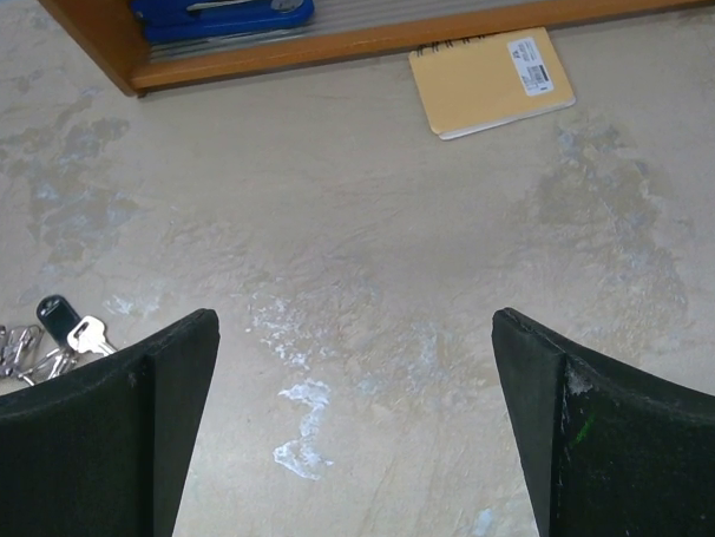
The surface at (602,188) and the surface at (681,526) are 288 millimetres apart.
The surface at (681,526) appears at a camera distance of 67 millimetres.
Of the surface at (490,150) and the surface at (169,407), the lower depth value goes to the surface at (169,407).
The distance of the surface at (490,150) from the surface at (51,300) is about 346 millimetres.
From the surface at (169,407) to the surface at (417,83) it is 314 millimetres.
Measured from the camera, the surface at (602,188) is 313 millimetres away.
